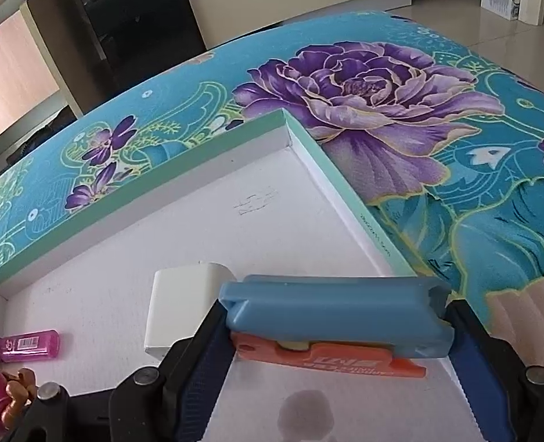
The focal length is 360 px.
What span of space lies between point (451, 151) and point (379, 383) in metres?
0.145

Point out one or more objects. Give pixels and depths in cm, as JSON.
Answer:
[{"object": "blue-and-orange utility knife", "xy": [334, 325], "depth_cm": 9.2}]

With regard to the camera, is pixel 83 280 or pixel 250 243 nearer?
pixel 250 243

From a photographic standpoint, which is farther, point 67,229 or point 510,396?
point 67,229

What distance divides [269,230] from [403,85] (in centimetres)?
16.1

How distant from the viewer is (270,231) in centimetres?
20.4

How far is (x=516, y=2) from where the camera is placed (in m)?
1.060

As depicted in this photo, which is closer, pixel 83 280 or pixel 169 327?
pixel 169 327

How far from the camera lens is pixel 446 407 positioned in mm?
120

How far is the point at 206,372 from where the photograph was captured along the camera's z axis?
3.40 inches

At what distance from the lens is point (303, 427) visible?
133mm

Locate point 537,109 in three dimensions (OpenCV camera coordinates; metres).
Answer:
(0.191, -0.083, 0.198)

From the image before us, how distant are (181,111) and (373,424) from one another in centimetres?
29.4

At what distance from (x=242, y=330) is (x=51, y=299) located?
20.5 cm

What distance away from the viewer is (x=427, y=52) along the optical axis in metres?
0.278

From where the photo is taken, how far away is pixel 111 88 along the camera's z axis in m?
1.321

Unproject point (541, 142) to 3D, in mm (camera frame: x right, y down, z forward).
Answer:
(173, -52, 179)

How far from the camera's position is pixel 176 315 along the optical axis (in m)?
0.156
